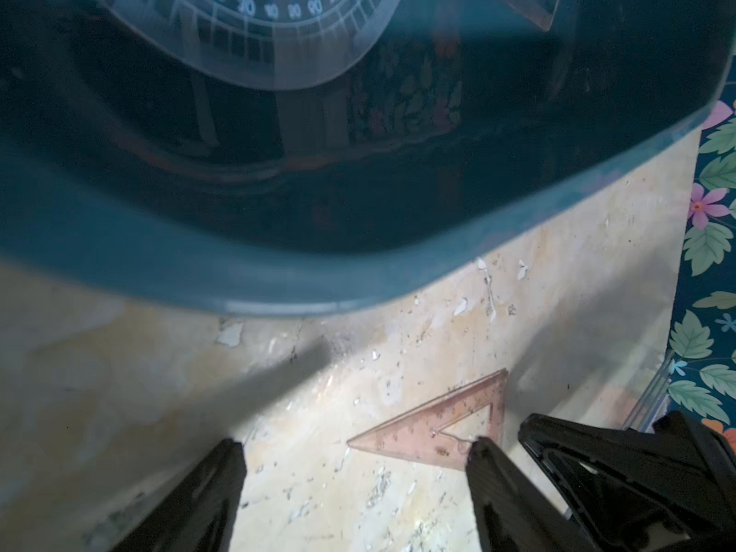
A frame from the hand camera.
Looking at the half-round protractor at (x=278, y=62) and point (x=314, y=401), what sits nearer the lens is the half-round protractor at (x=278, y=62).
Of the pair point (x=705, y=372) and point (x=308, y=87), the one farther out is point (x=705, y=372).
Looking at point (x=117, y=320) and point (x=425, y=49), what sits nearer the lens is point (x=117, y=320).
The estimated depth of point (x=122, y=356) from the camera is 3.0 inches.
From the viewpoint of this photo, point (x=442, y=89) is 4.7 inches away.
